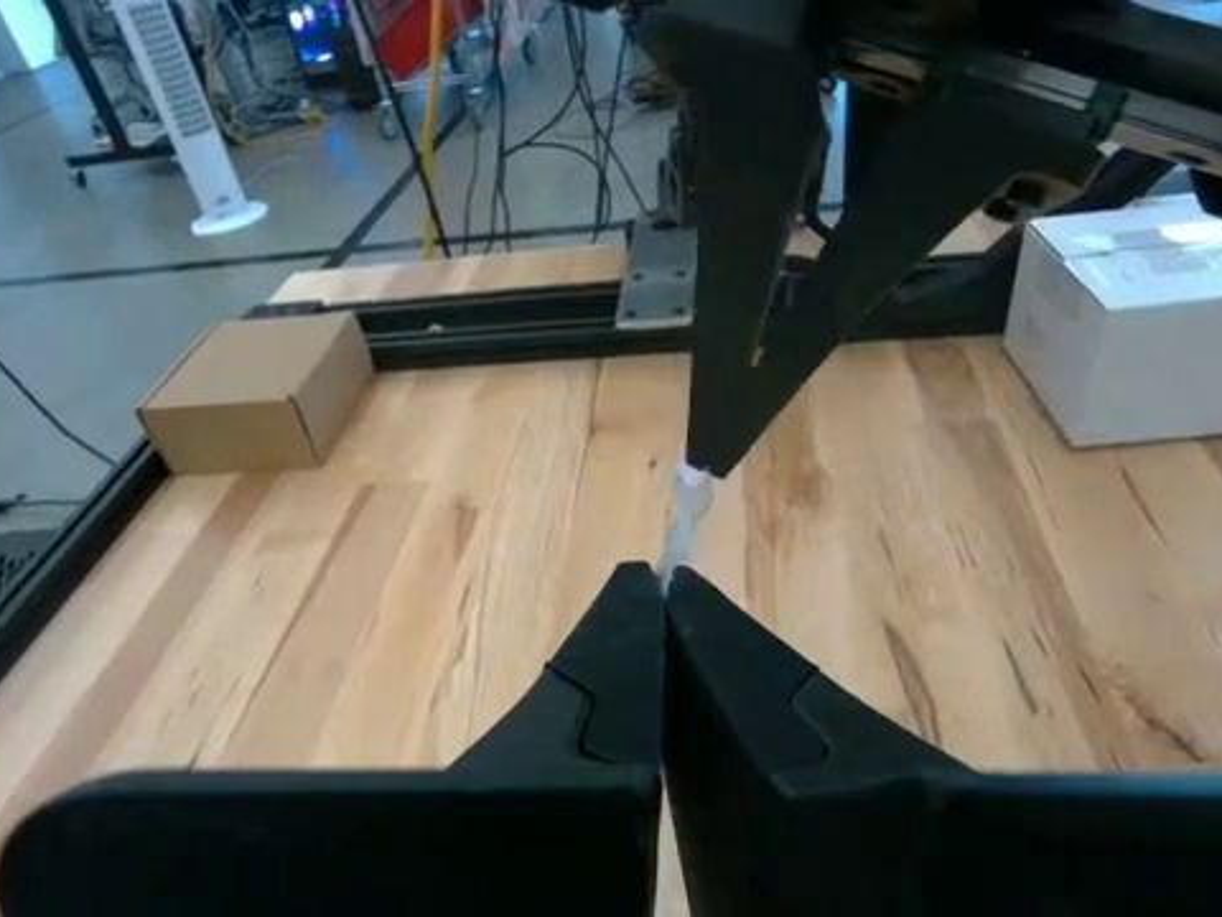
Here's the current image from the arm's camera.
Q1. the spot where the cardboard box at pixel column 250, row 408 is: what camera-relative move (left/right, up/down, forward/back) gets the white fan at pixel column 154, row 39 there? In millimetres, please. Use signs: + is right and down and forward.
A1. +1293, +1449, -2353

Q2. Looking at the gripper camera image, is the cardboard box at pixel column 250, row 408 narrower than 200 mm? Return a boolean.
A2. true

